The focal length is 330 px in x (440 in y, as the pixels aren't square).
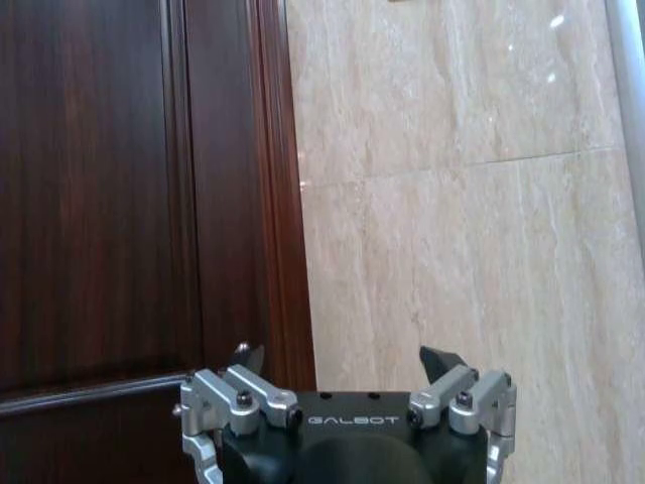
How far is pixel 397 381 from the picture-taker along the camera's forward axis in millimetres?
425

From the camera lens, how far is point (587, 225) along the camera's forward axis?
1.472 ft

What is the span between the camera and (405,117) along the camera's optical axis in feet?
1.497

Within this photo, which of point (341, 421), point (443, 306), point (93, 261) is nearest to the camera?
point (341, 421)

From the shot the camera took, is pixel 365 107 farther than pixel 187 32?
No

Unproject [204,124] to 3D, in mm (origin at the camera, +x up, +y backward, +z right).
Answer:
(147, -537, -200)

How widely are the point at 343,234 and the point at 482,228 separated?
186 millimetres

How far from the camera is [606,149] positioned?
0.459 meters

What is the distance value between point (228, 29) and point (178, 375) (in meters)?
0.425

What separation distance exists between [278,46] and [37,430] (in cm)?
55.6

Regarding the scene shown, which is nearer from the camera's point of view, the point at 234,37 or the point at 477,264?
the point at 477,264

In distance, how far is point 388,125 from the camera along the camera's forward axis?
45.5 centimetres

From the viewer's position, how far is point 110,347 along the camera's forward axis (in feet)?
1.673

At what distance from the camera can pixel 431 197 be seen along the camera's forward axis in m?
0.447

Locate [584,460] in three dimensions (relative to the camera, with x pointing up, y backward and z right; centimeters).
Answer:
(-20.4, -41.9, 32.5)

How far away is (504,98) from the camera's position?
18.15 inches

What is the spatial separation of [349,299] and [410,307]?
81 millimetres

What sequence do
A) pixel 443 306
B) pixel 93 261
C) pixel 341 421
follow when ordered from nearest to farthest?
pixel 341 421
pixel 443 306
pixel 93 261

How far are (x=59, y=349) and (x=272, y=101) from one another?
43.7 cm

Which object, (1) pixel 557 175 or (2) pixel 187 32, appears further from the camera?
(2) pixel 187 32

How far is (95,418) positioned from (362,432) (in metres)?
0.546

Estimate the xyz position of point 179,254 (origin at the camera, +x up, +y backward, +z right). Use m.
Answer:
(-0.011, -0.522, -0.233)

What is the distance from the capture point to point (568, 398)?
42.6 cm
